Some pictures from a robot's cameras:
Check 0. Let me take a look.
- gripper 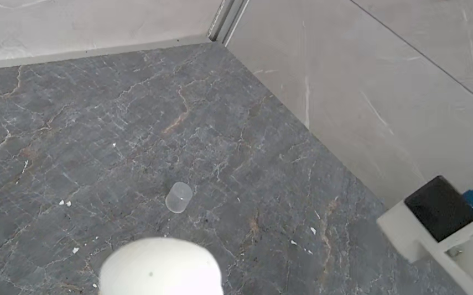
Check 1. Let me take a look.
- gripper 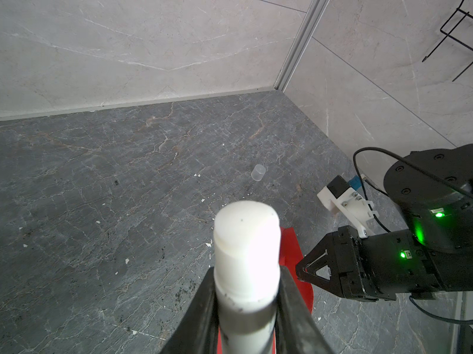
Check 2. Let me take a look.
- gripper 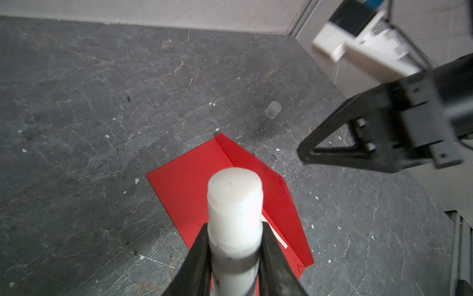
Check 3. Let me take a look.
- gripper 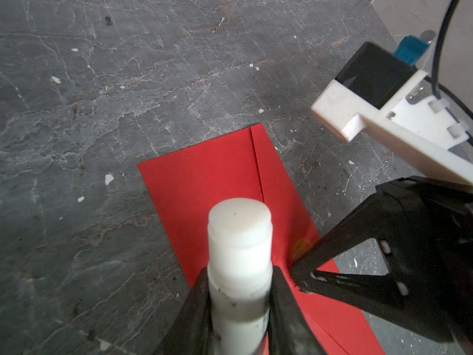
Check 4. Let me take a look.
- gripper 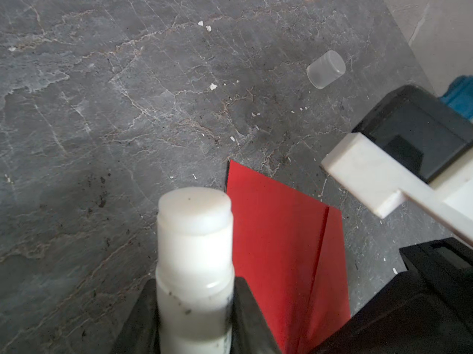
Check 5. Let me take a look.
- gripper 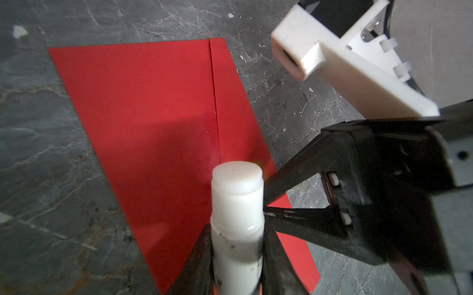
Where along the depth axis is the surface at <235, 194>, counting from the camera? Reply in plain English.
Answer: Judging by eye, the surface at <235, 194> is 0.066 metres from the camera.
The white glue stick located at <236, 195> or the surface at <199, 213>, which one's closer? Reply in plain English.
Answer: Measured from the camera, the closer of the surface at <199, 213> and the white glue stick located at <236, 195> is the white glue stick located at <236, 195>.
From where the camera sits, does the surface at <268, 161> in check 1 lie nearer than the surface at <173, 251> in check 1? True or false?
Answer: False.
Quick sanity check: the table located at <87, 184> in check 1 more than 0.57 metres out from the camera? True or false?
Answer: False.
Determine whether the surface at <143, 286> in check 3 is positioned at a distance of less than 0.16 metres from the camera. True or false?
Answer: True.
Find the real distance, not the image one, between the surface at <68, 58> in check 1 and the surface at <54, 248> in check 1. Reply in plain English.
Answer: The vector from the surface at <68, 58> in check 1 to the surface at <54, 248> in check 1 has a length of 0.295 metres.
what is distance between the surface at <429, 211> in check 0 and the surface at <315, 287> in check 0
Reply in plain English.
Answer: Measured in 3D, the distance from the surface at <429, 211> in check 0 to the surface at <315, 287> in check 0 is 0.248 metres.
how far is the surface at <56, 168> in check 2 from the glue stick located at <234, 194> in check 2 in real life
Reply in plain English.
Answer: Going straight from the glue stick located at <234, 194> in check 2 to the surface at <56, 168> in check 2 covers 0.230 metres.
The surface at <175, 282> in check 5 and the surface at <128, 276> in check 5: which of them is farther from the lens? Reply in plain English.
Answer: Comparing how far the surface at <175, 282> in check 5 and the surface at <128, 276> in check 5 are from the camera, the farther is the surface at <128, 276> in check 5.
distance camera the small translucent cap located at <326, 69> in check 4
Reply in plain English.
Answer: The small translucent cap located at <326, 69> in check 4 sits 0.243 metres from the camera.
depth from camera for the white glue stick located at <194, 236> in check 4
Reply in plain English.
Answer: The white glue stick located at <194, 236> in check 4 has a depth from the camera of 0.067 metres.
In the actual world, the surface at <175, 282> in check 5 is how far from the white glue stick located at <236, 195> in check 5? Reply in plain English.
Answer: The direct distance between the surface at <175, 282> in check 5 and the white glue stick located at <236, 195> in check 5 works out to 0.038 metres.
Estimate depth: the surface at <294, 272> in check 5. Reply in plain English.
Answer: The distance from the camera to the surface at <294, 272> in check 5 is 0.068 metres.
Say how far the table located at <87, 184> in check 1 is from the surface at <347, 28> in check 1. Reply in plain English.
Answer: The straight-line distance between the table located at <87, 184> in check 1 and the surface at <347, 28> in check 1 is 0.732 metres.
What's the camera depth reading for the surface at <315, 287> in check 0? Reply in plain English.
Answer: In camera coordinates, the surface at <315, 287> in check 0 has a depth of 0.461 metres.
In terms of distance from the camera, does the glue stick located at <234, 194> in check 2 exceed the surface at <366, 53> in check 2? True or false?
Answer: False.
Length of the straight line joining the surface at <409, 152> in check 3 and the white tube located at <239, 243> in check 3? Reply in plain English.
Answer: Taking depth into account, the surface at <409, 152> in check 3 and the white tube located at <239, 243> in check 3 are 0.105 metres apart.
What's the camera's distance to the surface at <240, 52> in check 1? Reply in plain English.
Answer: In camera coordinates, the surface at <240, 52> in check 1 has a depth of 0.549 metres.
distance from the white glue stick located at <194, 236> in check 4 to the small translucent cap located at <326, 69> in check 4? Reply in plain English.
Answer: Taking depth into account, the white glue stick located at <194, 236> in check 4 and the small translucent cap located at <326, 69> in check 4 are 0.228 metres apart.
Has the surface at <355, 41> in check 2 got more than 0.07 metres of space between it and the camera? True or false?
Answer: True.
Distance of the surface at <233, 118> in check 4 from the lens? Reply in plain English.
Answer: Looking through the camera, the surface at <233, 118> in check 4 is about 0.178 metres away.
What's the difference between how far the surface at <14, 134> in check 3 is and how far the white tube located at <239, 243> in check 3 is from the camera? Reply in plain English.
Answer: The additional distance from the camera to the surface at <14, 134> in check 3, beyond the white tube located at <239, 243> in check 3, is 0.046 metres.
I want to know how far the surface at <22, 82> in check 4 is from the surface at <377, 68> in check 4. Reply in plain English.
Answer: distance from the surface at <22, 82> in check 4 to the surface at <377, 68> in check 4 is roughly 0.409 metres
